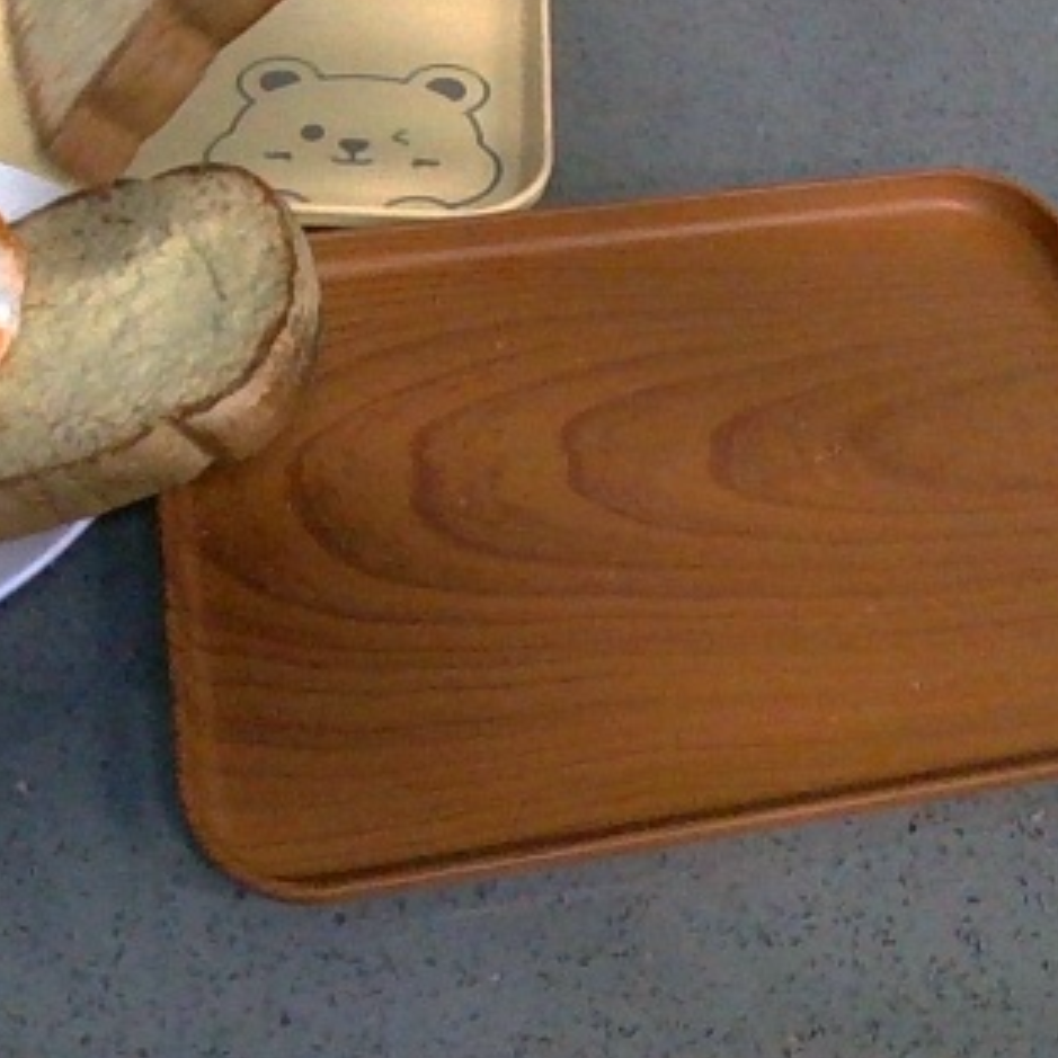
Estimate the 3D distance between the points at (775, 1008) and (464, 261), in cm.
22.4
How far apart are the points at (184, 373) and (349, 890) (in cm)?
13.1
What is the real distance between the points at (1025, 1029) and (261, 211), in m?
0.274
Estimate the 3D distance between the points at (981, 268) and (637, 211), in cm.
13.0
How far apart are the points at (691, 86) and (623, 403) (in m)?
0.181
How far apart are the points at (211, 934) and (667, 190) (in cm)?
29.6
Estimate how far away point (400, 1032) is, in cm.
29.2
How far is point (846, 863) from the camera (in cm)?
31.9
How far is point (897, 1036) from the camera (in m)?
0.294
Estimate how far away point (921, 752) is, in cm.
33.7
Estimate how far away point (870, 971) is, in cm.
30.3
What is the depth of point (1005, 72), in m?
0.530
